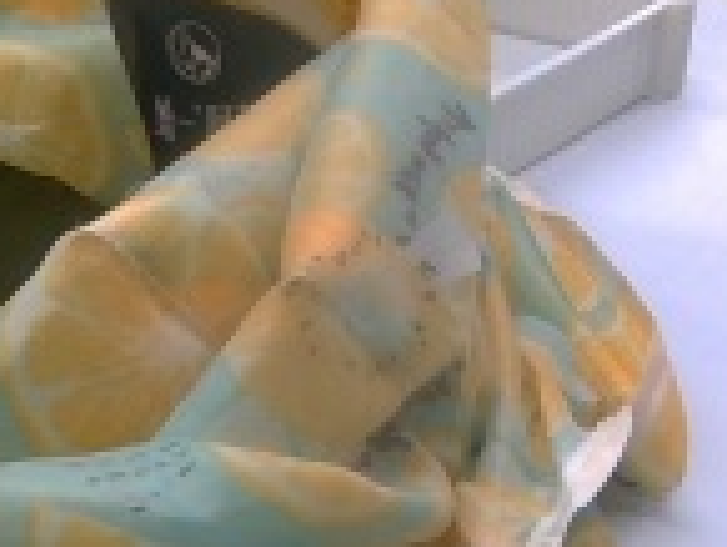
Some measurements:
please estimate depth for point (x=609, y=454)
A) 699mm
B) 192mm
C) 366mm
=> B)
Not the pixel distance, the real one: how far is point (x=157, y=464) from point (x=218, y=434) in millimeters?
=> 9mm
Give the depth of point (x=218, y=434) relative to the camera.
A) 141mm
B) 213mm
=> A)
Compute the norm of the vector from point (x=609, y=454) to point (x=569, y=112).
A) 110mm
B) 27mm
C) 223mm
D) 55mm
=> C)
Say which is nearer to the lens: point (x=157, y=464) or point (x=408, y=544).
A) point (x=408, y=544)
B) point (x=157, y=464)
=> B)
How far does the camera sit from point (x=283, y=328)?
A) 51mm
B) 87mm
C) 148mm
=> C)
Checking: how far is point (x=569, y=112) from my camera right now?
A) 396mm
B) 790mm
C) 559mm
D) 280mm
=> A)
